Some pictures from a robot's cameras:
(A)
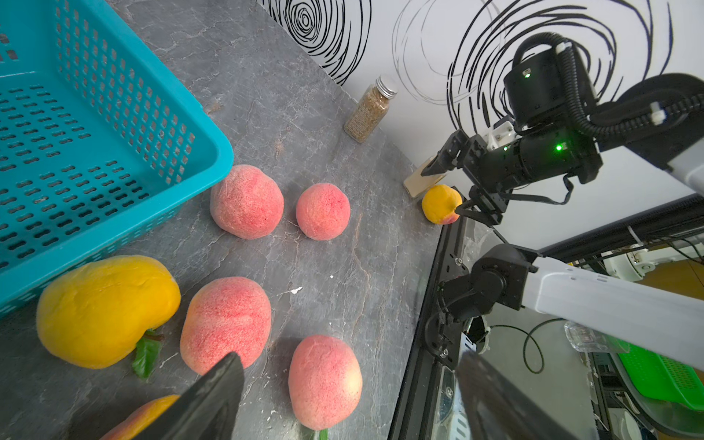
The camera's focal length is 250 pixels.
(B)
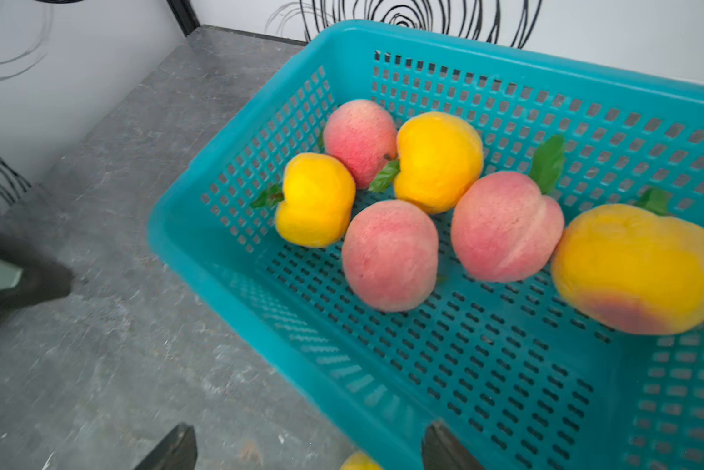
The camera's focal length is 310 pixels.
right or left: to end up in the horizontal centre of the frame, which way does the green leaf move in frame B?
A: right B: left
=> B
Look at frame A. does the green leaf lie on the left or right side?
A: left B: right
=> A
